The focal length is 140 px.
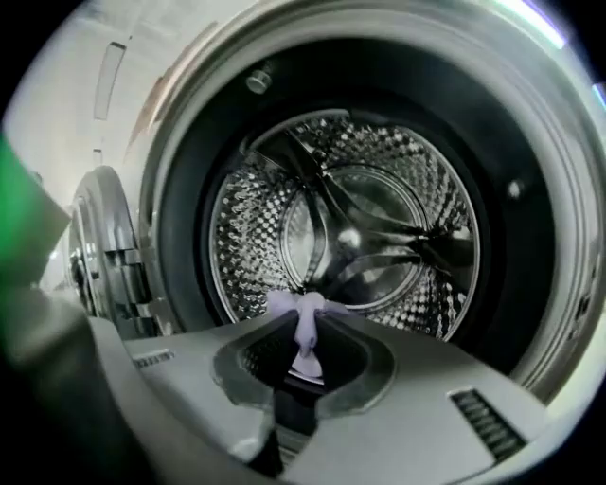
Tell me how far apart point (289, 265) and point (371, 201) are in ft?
1.31

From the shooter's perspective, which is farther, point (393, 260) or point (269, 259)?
point (269, 259)

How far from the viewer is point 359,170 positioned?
451 millimetres

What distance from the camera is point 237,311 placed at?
337 mm

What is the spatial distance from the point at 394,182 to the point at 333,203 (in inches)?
8.62

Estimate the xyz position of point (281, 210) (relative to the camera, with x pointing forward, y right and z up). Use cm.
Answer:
(56.0, -10.0, 12.2)

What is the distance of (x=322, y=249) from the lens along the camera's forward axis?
0.54 m

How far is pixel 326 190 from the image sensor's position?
0.51 m

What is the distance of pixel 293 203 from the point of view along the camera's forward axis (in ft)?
1.88

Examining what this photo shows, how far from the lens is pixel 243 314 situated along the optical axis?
1.136 ft

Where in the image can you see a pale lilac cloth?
(308, 332)

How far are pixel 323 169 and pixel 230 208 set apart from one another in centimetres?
35.1

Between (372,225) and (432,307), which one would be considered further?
(372,225)

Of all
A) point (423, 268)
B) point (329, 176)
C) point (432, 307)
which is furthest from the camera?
point (329, 176)

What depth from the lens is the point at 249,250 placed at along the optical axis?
44.5cm

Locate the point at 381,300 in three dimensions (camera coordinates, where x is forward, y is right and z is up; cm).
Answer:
(46.1, 26.7, -21.4)

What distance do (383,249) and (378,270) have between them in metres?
0.08

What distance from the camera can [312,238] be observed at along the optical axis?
1.826 ft
